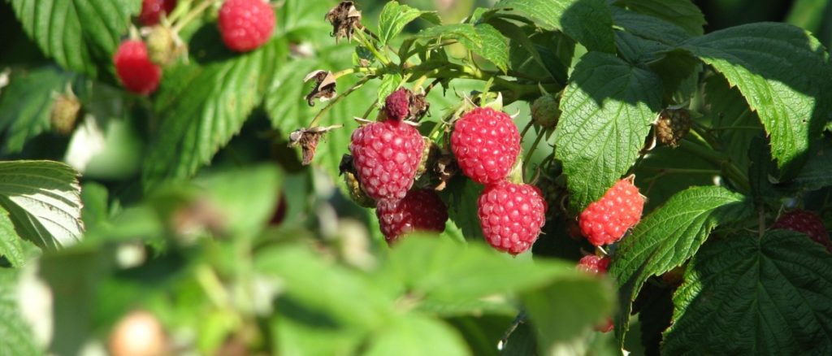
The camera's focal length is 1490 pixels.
Ignore everything else; how wide is the red raspberry at 386,158? A rough figure will do. Tell me briefly. 19 mm or so.
How far is the green leaf at 603,123 from where the picture was taken? A rough figure will do. Tell me briefly. 427 mm or so.
How far does the camera sit from the red raspberry at 386,158? A rough figure will do. Tell me briefly. Depth: 408 mm.
